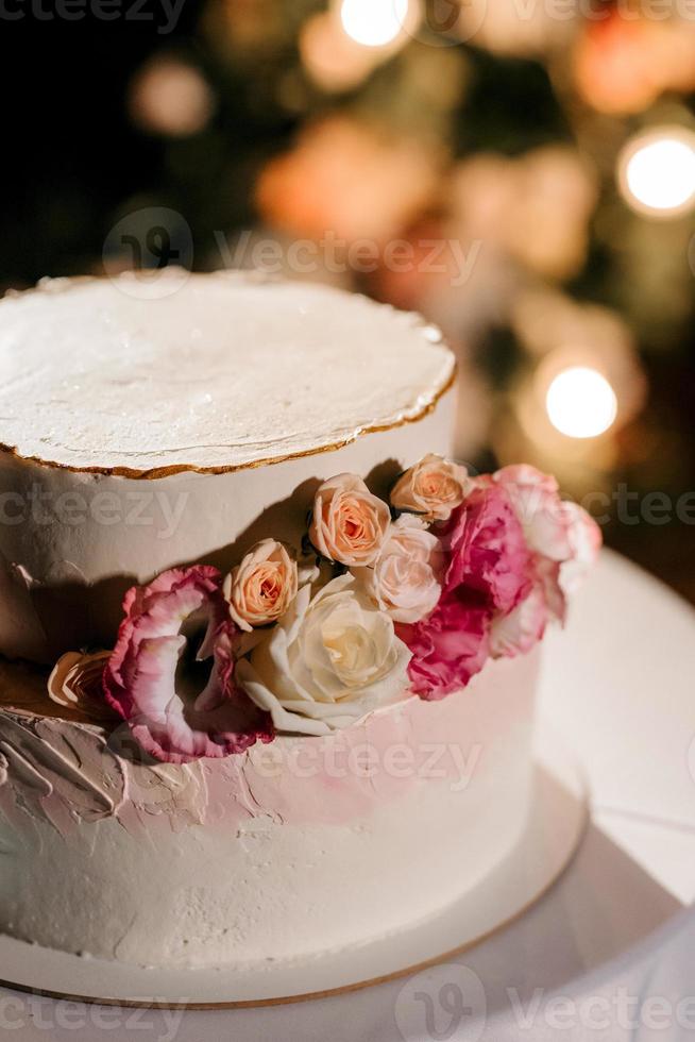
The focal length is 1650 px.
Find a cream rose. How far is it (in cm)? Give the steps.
Location: (325, 660)
Opposite edges: (253, 701), (391, 622)
Span in pixels = sqrt((391 - 253)^2 + (701 - 622)^2) = 159 px
True span ≈ 4.7 cm
Depth = focal length * true span / span in pixels = 1650 * 4.7 / 159 = 48.8 cm
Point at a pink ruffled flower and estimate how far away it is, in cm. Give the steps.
Location: (471, 592)
Opposite edges: (430, 699), (505, 492)
Span in pixels = sqrt((505 - 430)^2 + (699 - 492)^2) = 220 px
True span ≈ 6.9 cm
Depth = focal length * true span / span in pixels = 1650 * 6.9 / 220 = 51.8 cm
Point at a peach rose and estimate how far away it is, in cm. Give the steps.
Location: (406, 571)
Opposite edges: (396, 621), (416, 517)
Span in pixels = sqrt((416 - 396)^2 + (621 - 517)^2) = 106 px
True span ≈ 3.3 cm
Depth = focal length * true span / span in pixels = 1650 * 3.3 / 106 = 51.4 cm
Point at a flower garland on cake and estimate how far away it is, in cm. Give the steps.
Location: (342, 612)
Opposite edges: (62, 702), (589, 519)
Span in pixels = sqrt((589 - 62)^2 + (702 - 519)^2) = 558 px
True span ≈ 16.9 cm
Depth = focal length * true span / span in pixels = 1650 * 16.9 / 558 = 50.0 cm
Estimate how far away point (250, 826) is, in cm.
51.2
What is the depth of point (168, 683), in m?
0.488
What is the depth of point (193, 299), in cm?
63.1
